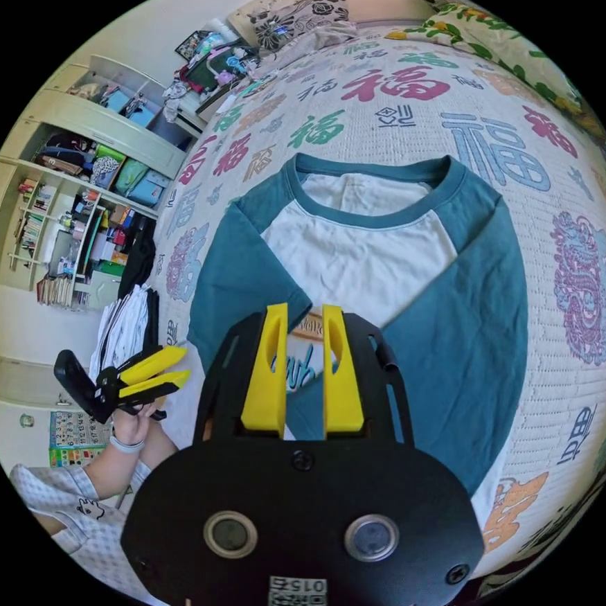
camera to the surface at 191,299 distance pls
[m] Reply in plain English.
I'd estimate 0.294 m.
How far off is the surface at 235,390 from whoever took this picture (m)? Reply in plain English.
I'd estimate 0.067 m.
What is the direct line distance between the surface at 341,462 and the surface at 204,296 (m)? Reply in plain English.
They're about 0.275 m apart.
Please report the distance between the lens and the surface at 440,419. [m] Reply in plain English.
0.107 m or so.
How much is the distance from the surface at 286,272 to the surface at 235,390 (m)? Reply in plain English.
Somewhere around 0.140 m.
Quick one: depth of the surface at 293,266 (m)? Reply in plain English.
0.192 m from the camera.
